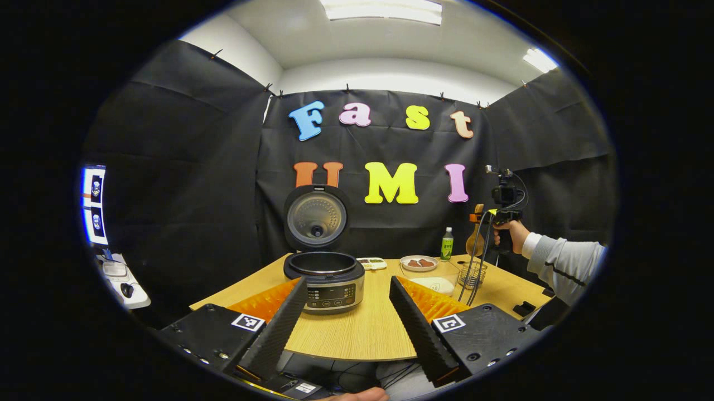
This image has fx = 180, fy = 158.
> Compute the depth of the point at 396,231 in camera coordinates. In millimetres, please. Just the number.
1133
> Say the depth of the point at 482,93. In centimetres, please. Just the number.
119.9
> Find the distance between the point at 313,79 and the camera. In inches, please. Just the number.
56.6
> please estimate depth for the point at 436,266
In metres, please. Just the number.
0.788
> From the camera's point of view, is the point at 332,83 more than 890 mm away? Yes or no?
yes
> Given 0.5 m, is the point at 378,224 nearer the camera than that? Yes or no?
no
